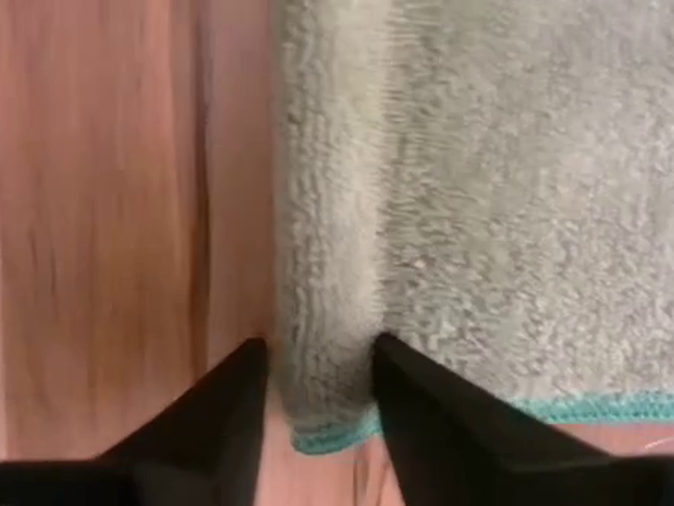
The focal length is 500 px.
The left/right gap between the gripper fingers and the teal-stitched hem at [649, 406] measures 7.2 cm to the right.
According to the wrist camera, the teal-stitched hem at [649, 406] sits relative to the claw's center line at 1.0 cm down.
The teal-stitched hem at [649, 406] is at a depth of 10.9 cm.
